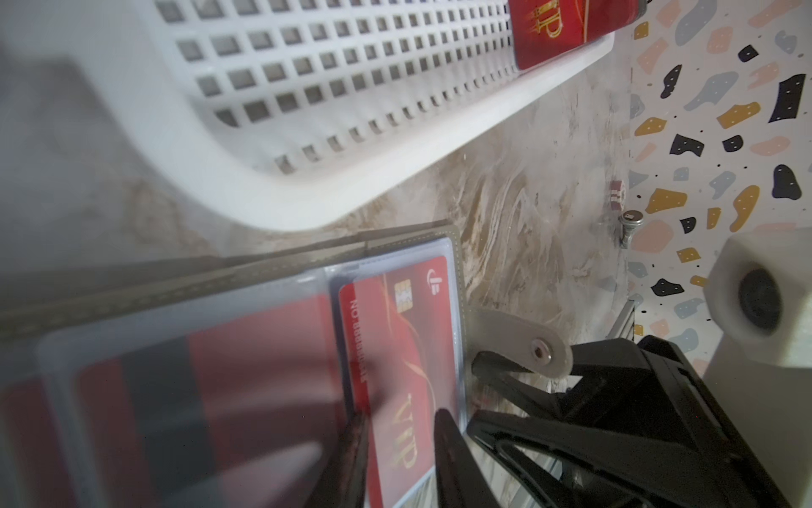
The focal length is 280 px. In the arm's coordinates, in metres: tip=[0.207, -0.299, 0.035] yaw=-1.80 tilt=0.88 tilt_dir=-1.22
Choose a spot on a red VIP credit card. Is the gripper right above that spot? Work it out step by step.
Red VIP credit card: at (404, 352)
Spot straight below the gripper: (372, 408)
Error right in the picture ≈ 0.017 m
Error up in the picture ≈ 0.016 m
Picture right, in the arm's axes = (cos(yaw), sin(yaw)) = (cos(-1.80), sin(-1.80)) = (-0.227, -0.974)
Picture up, in the arm's axes = (-sin(yaw), cos(yaw)) = (0.974, -0.227)
Move = error right * picture right + error up * picture up = 0.017 * (-0.227, -0.974) + 0.016 * (0.974, -0.227) = (0.012, -0.020) m
New position = tip + move = (0.207, -0.299) + (0.012, -0.020) = (0.219, -0.319) m
Length of the move = sqrt(0.012^2 + (-0.020)^2) = 0.023 m
Lined up (within 0.02 m)? 0.023 >= 0.02, so no
